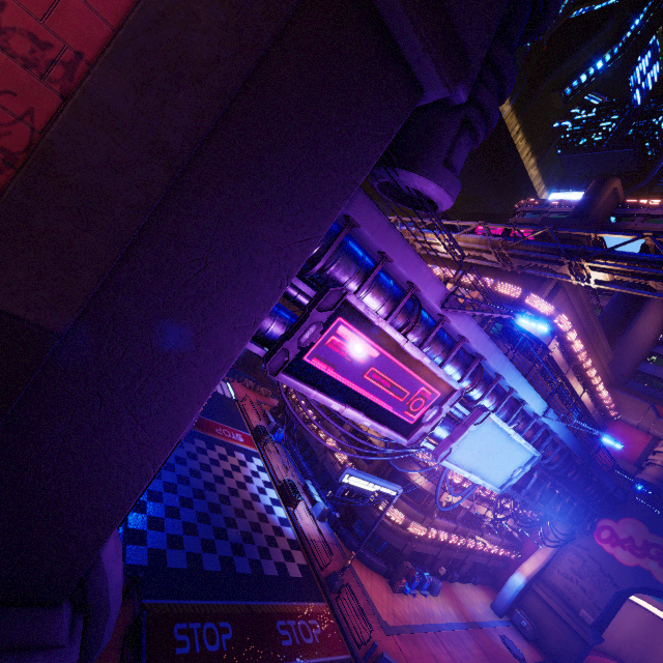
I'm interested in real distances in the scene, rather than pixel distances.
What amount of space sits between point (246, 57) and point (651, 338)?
5596 cm

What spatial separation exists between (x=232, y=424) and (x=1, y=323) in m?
29.5

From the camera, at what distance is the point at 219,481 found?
22422mm

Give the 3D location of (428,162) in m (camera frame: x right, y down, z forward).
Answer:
(2.47, -4.32, 8.45)

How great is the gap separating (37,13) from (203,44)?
5.53 ft

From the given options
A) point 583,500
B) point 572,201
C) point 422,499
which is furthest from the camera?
point 572,201

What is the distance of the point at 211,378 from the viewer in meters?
6.81

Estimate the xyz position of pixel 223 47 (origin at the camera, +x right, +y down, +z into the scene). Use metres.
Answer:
(-1.36, -3.59, 4.18)

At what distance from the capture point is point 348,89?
244 inches

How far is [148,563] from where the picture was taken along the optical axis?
14.2 metres

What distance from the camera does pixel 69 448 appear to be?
5.99 metres

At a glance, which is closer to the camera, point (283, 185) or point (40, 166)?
point (40, 166)

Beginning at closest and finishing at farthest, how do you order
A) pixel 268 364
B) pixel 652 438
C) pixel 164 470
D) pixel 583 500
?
1. pixel 268 364
2. pixel 164 470
3. pixel 583 500
4. pixel 652 438

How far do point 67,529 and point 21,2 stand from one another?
26.7ft

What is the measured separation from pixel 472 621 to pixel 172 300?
34.8 meters

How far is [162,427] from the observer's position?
262 inches

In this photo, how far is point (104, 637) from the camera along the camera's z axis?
7.88 meters

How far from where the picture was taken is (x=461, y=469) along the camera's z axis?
592 inches

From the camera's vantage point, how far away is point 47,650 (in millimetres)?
6609

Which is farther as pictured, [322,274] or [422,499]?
[422,499]

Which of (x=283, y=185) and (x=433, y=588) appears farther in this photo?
(x=433, y=588)

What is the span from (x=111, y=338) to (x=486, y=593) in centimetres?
4276

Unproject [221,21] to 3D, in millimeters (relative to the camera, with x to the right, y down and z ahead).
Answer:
(-1360, -3824, 4086)
